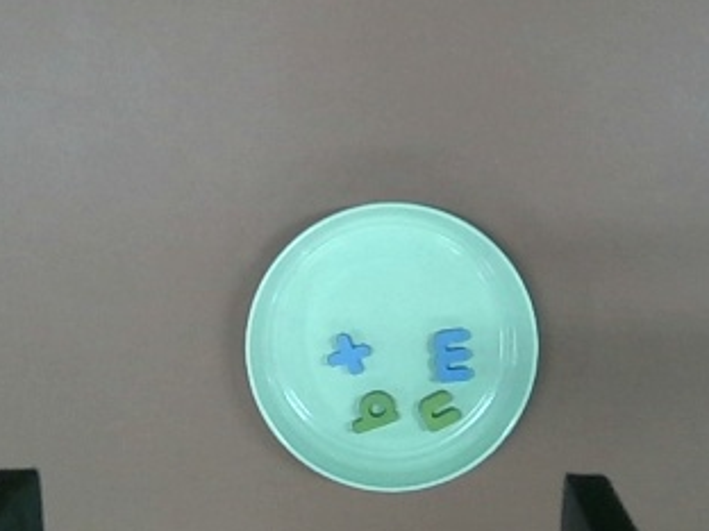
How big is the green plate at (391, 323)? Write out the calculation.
Actual size ≈ 20.0 cm
Opposite edges: (246, 348), (537, 348)
Size in the image = 537 − 246 = 291 px
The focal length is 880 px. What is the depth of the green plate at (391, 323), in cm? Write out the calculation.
Depth = focal length × actual size ÷ size in the image = 880 × 20.0 ÷ 291 = 60.5 cm
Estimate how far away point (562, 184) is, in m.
0.627
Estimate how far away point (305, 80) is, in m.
0.620
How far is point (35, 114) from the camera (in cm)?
61.7
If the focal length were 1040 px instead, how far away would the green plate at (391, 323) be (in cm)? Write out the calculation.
Depth = focal length × actual size ÷ size in the image = 1040 × 20.0 ÷ 291 = 71.5 cm
